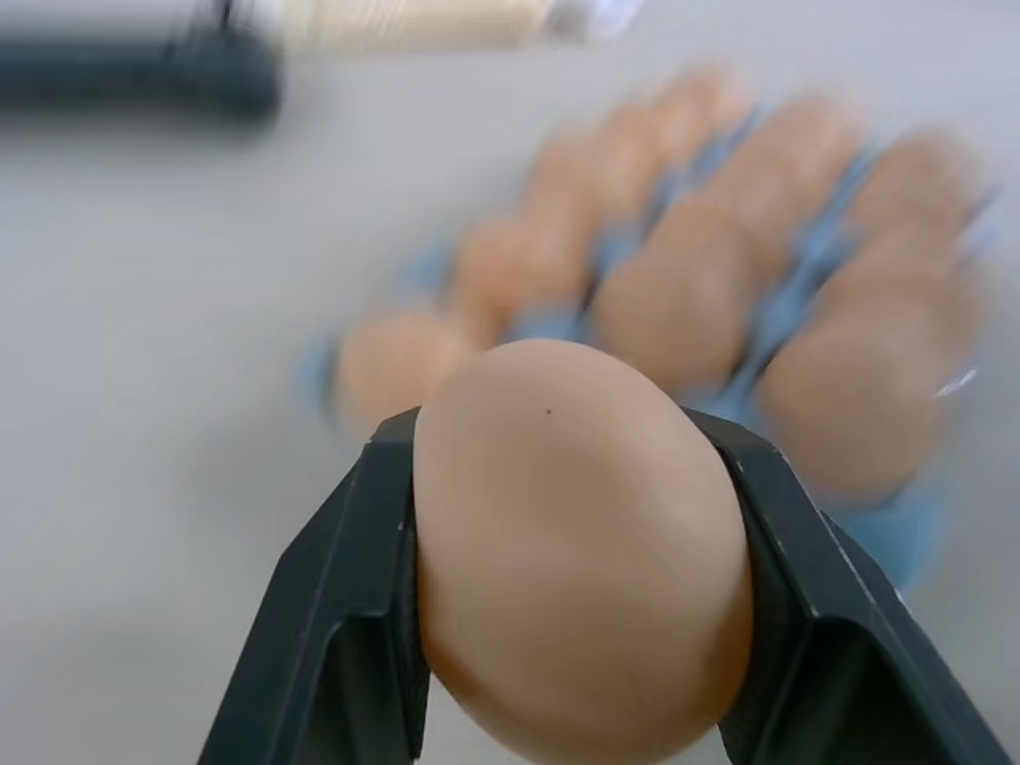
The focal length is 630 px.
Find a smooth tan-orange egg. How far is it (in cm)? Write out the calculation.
Pixel: (585, 577)
Edge pixels: (419, 559), (745, 546)
Size in the image = √((745 - 419)² + (559 - 546)²) = 326 px
True size ≈ 3.3 cm
Distance = focal length · true size / size in the image = 630 · 3.3 / 326 = 6.4 cm
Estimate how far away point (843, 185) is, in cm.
22.1
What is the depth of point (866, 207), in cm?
20.1
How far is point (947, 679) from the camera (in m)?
0.057
